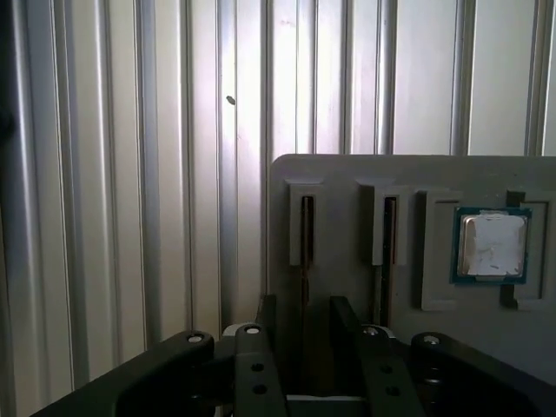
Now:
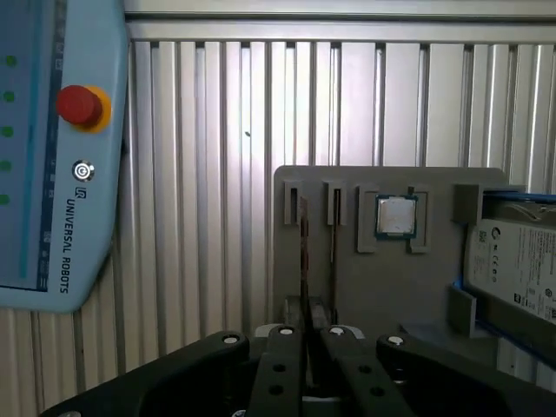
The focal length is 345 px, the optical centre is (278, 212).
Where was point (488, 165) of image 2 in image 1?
out of view
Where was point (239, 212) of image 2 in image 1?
[214, 232]
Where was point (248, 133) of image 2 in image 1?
[231, 98]
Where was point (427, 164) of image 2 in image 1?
[545, 152]
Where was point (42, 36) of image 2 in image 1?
out of view
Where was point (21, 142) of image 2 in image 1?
out of view
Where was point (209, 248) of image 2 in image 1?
[164, 291]
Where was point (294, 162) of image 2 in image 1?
[311, 145]
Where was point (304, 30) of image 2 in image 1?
out of view
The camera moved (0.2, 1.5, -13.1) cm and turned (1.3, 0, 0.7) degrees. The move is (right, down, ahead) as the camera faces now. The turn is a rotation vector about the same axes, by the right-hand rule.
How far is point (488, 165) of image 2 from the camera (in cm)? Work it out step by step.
Match in image 1: out of view, so can't triangulate
Depth by eye ≈ 30.7 cm
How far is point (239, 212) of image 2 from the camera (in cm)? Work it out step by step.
Match in image 1: (214, 232)
Lens distortion: small
With the camera's turn undone = (214, 232) rotated by (-1.3, 0, -0.7) degrees = (214, 241)
Parallax in y = 241 - 212 = 29 px
Pixels from centre = 241 - 212 = 29 px
Depth = (focal length * move down - pixels from centre * move ahead) / parallax = (345 * 1.5 - 29 * (-13.1)) / 29 = (517.5 - (-379.9)) / 29 = 897.4 / 29 = 30.9 cm
